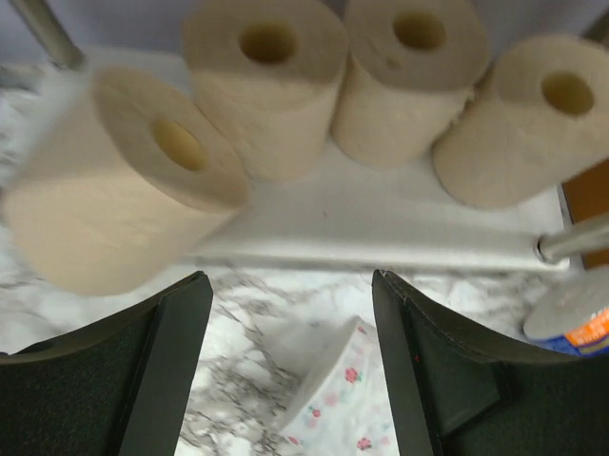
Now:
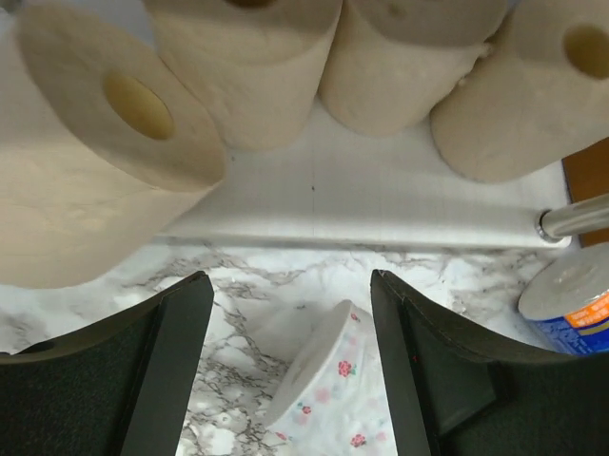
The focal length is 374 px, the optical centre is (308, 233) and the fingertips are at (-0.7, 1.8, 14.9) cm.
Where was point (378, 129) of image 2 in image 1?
[383, 162]
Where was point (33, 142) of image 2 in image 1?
[98, 172]
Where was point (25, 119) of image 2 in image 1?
[93, 154]
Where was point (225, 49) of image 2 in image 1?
[248, 97]
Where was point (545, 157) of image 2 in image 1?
[537, 184]
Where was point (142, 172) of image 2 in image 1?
[180, 196]
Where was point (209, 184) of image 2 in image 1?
[234, 208]
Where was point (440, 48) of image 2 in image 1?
[431, 93]
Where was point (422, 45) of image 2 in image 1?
[416, 90]
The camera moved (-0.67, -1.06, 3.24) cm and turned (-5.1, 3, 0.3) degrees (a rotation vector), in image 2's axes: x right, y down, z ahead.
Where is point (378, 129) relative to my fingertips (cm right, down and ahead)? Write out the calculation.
Match in image 1: (383, 162)
Lens distortion: small
Corrected for the turn = (383, 162) rotated by (5.1, -3, -0.3) degrees = (364, 127)
Parallax in x = 364 - 378 = -14 px
Pixels from centre = 364 - 308 = 56 px
Depth = (focal length * move right - pixels from centre * move ahead) / parallax = (374 * (-0.67) - 56 * 3.24) / (-14) = (-250.58 - 181.44) / (-14) = -432.02 / (-14) = 30.9 cm
Right of the camera = (x - centre x) * depth / focal length = (378 - 308) * 30.9 / 374 = 5.8 cm
Down from the camera = (y - centre y) * depth / focal length = (129 - 233) * 30.9 / 374 = -8.6 cm
From the fingertips = (right, down, depth) - fingertips = (5.8, -8.6, 30.9) - (-0.7, 1.8, 14.9) = (6.5, -10.4, 16.0) cm
Between the fingers? no
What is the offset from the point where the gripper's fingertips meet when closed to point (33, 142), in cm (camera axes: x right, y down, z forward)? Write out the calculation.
Match in image 1: (98, 172)
Lens distortion: small
Corrected for the turn = (98, 172) rotated by (5.1, -3, -0.3) degrees = (67, 136)
Parallax in x = 67 - 33 = 34 px
Pixels from centre = 67 - 308 = -241 px
Depth = (focal length * move right - pixels from centre * move ahead) / parallax = (374 * (-0.67) - (-241) * 3.24) / 34 = (-250.58 - (-780.84)) / 34 = 530.26 / 34 = 15.6 cm
Right of the camera = (x - centre x) * depth / focal length = (33 - 308) * 15.6 / 374 = -11.5 cm
Down from the camera = (y - centre y) * depth / focal length = (142 - 233) * 15.6 / 374 = -3.8 cm
From the fingertips = (right, down, depth) - fingertips = (-11.5, -3.8, 15.6) - (-0.7, 1.8, 14.9) = (-10.8, -5.6, 0.7) cm
Between the fingers? no
